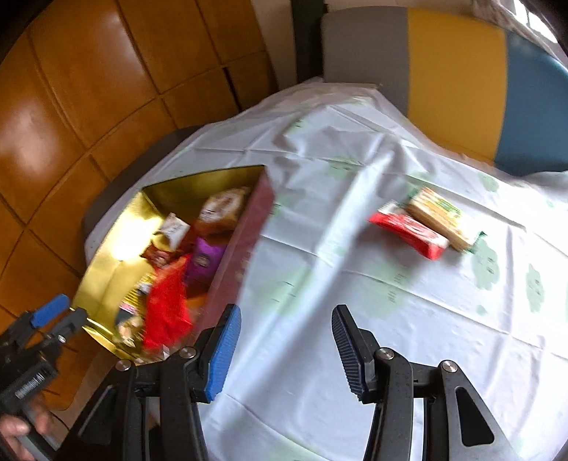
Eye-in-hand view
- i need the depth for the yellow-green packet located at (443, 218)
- about 8.1 inches
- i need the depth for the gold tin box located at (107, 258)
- about 11.9 inches
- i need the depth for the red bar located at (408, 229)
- about 8.1 inches
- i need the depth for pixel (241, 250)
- about 8.7 inches
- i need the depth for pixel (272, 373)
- about 6.7 inches
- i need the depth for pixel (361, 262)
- about 8.7 inches
